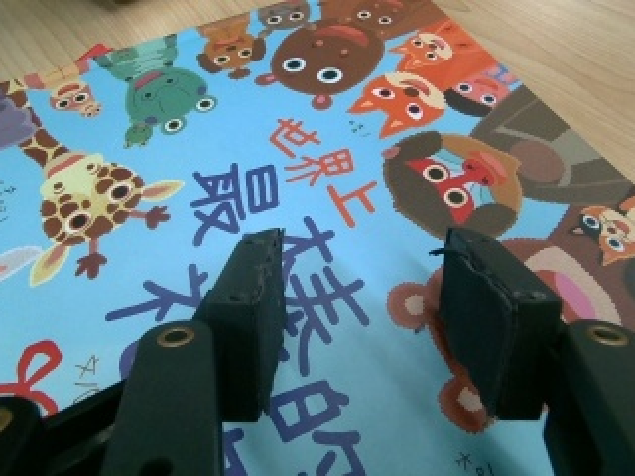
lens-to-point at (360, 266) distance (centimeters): 11.8
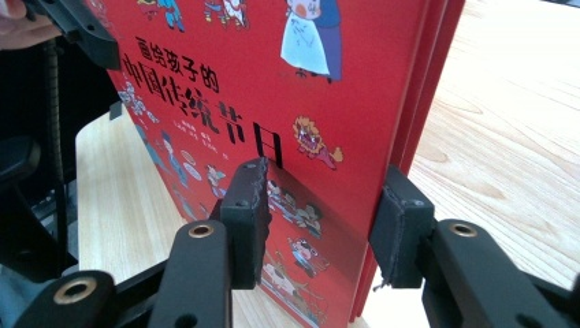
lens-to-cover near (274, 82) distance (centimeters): 8.1
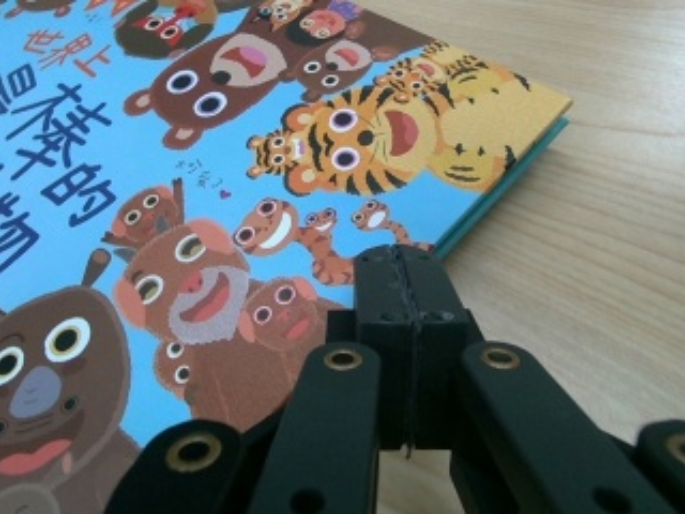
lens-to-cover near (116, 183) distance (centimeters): 14.3
